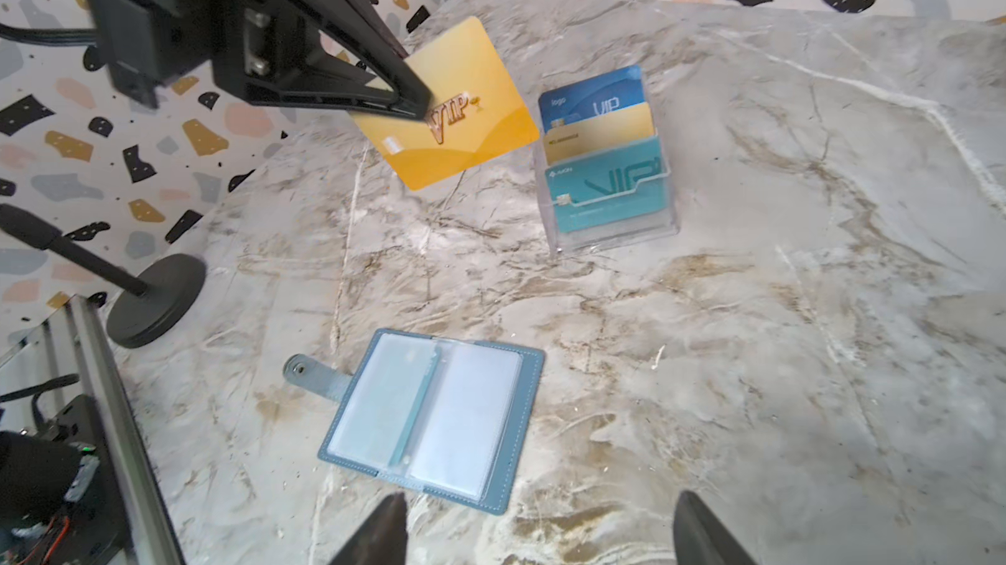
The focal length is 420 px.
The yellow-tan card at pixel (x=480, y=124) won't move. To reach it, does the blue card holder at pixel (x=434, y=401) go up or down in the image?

Up.

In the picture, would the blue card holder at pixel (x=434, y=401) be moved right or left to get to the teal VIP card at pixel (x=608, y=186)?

Right.

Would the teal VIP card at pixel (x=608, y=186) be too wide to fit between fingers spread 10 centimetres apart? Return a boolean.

False

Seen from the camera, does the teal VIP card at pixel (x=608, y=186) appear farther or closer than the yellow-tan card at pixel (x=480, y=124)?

Farther.

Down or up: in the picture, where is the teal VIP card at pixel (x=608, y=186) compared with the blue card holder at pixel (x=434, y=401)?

Up.

